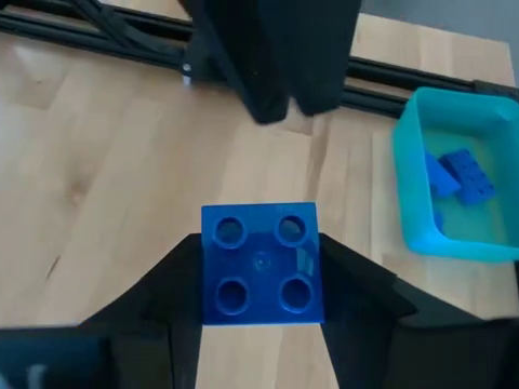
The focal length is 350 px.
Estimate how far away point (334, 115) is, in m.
0.46
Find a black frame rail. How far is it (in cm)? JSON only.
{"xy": [142, 37], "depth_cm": 46.3}
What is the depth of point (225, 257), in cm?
9.6
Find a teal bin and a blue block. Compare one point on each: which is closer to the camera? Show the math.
Teal bin: at (506, 228), depth ≈ 39.4 cm
Blue block: at (260, 237), depth ≈ 9.7 cm
Depths: 9.7 < 39.4
Closer to the camera: blue block
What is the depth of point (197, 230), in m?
0.38
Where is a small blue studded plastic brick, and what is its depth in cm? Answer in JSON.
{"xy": [444, 185], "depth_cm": 39.3}
